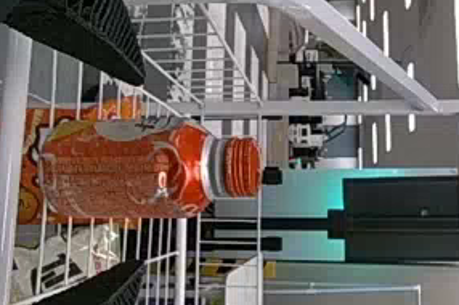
**Length of the orange bottle at [143, 169]?**
128 mm

**Measure the orange cap at [243, 156] for me, longest side.**
36 mm

**Edge to edge, how wide is the orange bottle at [143, 169]?**
60 mm

**Checking: how far is the orange cap at [243, 156] from my camera right now?**
210 mm

